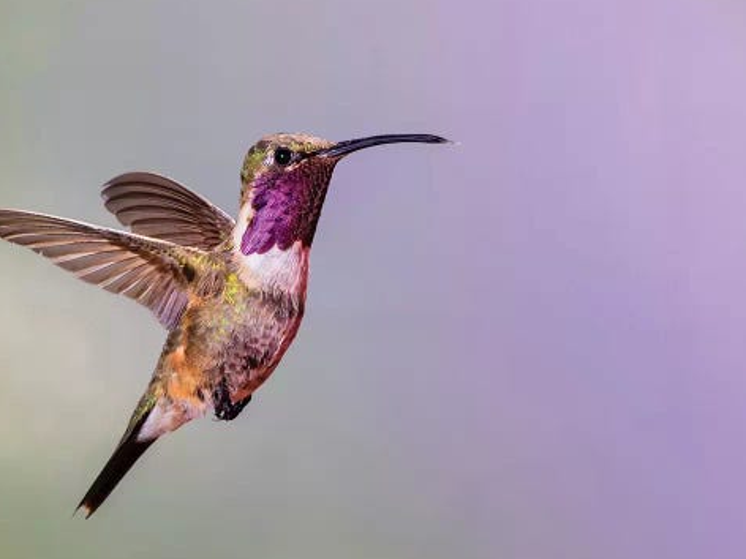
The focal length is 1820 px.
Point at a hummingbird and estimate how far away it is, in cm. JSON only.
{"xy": [198, 277], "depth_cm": 29.5}
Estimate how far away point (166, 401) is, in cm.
30.2
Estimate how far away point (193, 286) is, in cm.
29.7
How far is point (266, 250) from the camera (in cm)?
28.5
